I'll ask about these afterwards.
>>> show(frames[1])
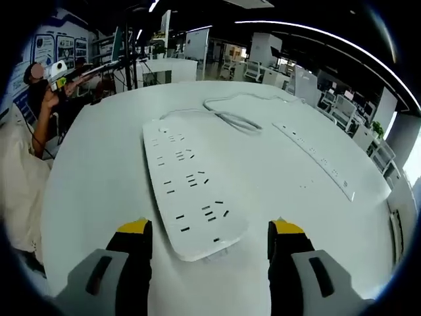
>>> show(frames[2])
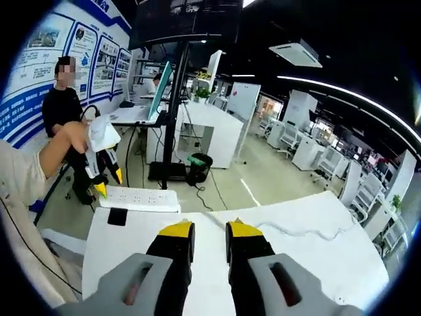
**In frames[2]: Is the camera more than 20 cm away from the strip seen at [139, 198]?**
Yes

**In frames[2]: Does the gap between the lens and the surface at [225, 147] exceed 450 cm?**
No

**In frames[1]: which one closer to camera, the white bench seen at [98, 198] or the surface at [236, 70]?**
Should be the white bench seen at [98, 198].

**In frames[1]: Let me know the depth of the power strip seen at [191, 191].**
About 13.3 cm.

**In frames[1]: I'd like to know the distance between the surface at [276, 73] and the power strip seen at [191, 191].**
I'd say 350.2 cm.

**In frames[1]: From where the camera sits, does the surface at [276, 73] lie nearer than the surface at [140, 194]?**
No

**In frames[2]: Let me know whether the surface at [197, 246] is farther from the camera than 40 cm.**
No

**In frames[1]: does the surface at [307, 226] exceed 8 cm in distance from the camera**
Yes

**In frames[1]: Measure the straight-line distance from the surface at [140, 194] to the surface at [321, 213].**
The distance is about 27.6 cm.

